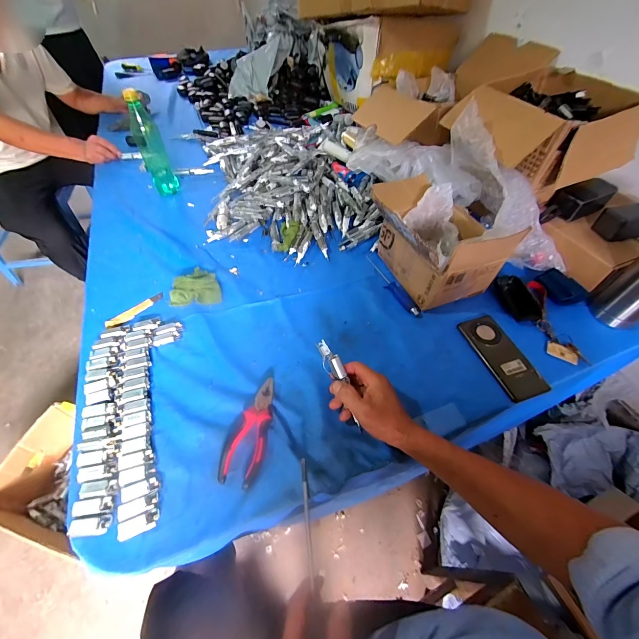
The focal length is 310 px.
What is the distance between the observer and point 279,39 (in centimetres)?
116.9

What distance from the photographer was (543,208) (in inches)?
26.44

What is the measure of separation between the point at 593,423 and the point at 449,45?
1.193 meters

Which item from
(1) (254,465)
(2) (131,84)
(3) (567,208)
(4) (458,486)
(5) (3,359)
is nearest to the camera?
(4) (458,486)

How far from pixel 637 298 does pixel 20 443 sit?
1492 mm

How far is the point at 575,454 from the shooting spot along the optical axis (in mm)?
850

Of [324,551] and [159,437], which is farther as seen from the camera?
[324,551]

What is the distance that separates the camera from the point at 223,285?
25.54 inches

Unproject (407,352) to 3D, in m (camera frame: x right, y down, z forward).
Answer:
(0.159, 0.059, 0.555)

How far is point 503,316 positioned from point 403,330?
19.7 centimetres

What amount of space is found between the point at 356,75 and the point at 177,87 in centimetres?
85.8

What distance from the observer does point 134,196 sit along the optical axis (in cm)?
84.7

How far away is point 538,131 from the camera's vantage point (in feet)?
1.803

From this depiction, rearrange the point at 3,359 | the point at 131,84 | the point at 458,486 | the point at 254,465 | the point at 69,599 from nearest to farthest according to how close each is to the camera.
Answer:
the point at 458,486 → the point at 254,465 → the point at 69,599 → the point at 3,359 → the point at 131,84

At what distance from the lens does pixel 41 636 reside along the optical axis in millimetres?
774

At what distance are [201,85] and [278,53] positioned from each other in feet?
1.194

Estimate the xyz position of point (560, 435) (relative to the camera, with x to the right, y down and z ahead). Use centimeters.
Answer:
(67.9, 32.5, 86.7)

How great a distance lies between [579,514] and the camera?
324 mm

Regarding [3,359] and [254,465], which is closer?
[254,465]

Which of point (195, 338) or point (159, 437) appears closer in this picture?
point (159, 437)

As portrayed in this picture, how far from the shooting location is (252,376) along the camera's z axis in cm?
52.2

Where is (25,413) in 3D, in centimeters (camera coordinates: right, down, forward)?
(-108.0, 34.6, 113.3)

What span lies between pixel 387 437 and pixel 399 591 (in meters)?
0.720
